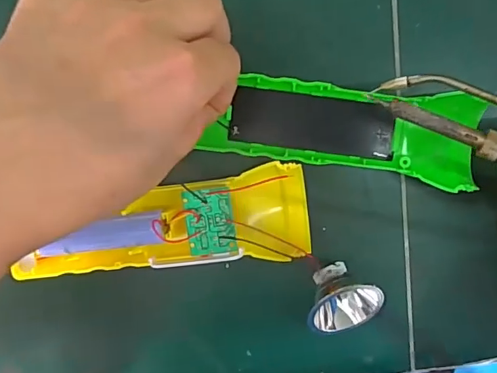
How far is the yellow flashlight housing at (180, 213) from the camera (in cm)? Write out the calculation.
Opposite edges: (10, 269), (312, 246)
Real size: about 16.5 cm
Size in the image = sqrt((312 - 10)^2 + (269 - 246)^2) = 303 px
Focal length: about 460 px
Distance = focal length * real size / size in the image = 460 * 16.5 / 303 = 25.0 cm
